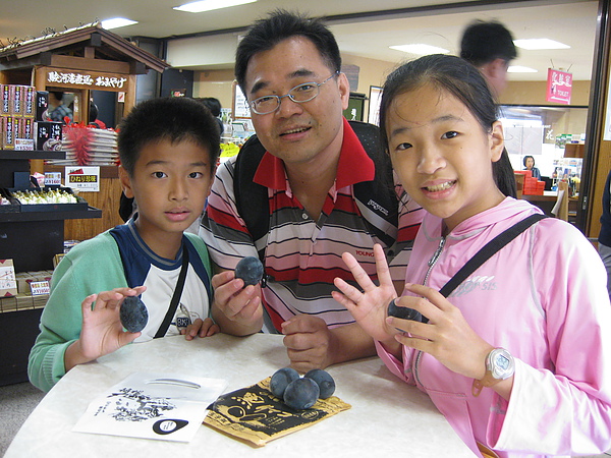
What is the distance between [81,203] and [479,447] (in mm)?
2715

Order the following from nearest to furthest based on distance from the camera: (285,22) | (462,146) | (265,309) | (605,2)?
(462,146)
(285,22)
(265,309)
(605,2)

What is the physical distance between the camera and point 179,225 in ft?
5.40

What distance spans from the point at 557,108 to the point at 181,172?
209 inches

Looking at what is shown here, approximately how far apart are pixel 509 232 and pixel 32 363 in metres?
1.18

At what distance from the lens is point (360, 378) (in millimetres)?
1304

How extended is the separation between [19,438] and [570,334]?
3.19 ft

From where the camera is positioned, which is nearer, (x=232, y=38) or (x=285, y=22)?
(x=285, y=22)

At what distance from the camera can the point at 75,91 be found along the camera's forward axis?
521 cm

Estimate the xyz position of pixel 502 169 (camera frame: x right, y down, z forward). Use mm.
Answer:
(478, -145, 1361)

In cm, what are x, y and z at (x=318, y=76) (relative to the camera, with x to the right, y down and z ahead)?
(4, -46, 168)

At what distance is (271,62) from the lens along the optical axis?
5.39 ft

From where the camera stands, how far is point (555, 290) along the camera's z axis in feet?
3.40

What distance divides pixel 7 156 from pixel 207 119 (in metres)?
1.82

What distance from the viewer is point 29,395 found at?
122 inches

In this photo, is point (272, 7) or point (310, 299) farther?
point (272, 7)

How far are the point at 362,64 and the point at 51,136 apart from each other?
6.70 metres

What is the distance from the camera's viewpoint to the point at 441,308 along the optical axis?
101 centimetres

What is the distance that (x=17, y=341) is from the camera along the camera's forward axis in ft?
10.4

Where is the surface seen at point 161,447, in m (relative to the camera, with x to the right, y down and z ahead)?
(-0.24, 0.36, 0.93)

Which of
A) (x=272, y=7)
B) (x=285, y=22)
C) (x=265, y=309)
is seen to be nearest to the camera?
(x=285, y=22)

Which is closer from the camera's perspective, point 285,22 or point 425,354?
point 425,354

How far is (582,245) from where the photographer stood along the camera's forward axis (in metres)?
1.05
